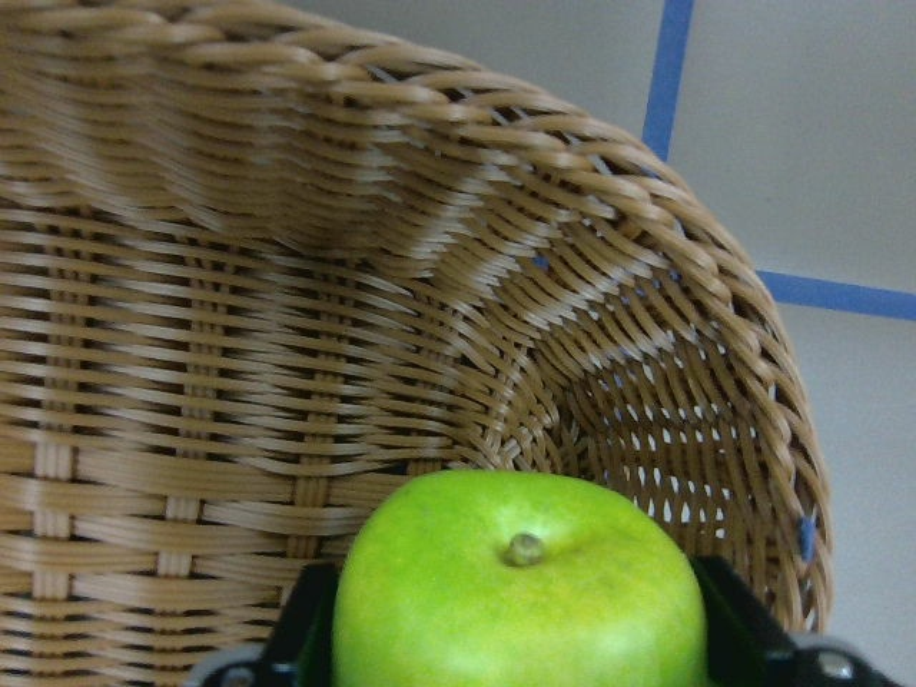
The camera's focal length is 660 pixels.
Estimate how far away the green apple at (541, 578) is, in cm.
13.5
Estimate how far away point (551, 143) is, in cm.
14.0
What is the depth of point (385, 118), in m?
0.137
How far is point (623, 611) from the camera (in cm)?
12.0
